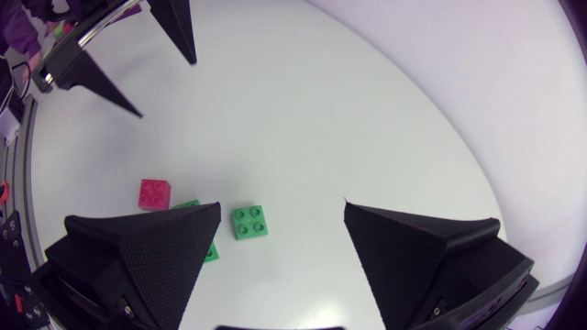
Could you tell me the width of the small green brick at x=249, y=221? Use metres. 0.032 metres.
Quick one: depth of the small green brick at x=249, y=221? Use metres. 0.196 metres.
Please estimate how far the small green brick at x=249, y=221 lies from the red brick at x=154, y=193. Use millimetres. 104 millimetres.
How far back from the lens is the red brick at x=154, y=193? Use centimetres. 18.3 centimetres.
